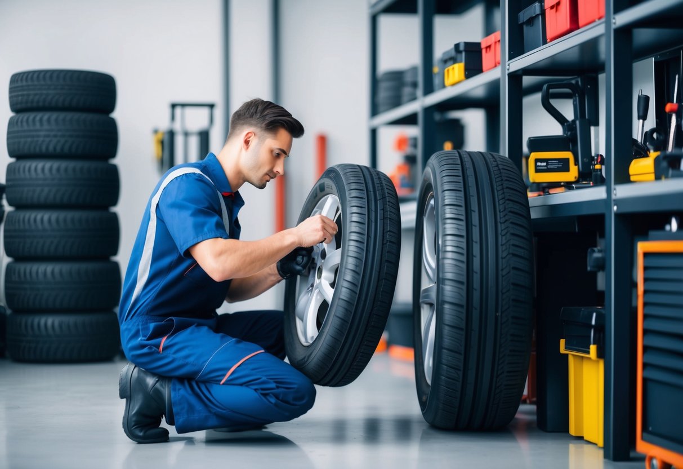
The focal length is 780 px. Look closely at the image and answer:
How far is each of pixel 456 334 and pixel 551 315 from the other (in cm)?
54

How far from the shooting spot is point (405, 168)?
19.7 ft

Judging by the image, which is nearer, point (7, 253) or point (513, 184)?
point (513, 184)

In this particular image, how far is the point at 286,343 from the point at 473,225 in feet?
2.94

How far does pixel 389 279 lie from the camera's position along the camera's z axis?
2566mm

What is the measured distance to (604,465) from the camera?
2232 millimetres

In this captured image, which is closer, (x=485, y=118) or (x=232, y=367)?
(x=232, y=367)

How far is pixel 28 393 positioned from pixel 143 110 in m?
2.99

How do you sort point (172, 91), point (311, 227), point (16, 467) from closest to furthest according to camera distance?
1. point (16, 467)
2. point (311, 227)
3. point (172, 91)

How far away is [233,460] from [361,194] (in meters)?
0.96

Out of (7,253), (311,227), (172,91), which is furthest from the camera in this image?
(172,91)

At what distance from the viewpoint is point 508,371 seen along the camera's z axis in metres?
2.49

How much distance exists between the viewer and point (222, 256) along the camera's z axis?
2416 millimetres

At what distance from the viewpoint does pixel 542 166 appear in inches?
120

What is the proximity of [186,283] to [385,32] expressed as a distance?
15.5 ft

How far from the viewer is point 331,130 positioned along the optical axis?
658 cm

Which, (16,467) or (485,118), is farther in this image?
(485,118)

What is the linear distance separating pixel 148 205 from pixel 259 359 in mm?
666

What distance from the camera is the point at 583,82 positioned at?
3256 mm

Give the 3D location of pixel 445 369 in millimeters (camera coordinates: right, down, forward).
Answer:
(329, 429, 2482)

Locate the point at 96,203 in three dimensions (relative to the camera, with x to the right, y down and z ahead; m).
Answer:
(-1.50, -0.19, 4.79)

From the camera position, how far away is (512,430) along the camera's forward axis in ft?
8.92

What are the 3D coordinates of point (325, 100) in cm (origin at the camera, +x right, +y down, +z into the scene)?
(-14, -112, 656)
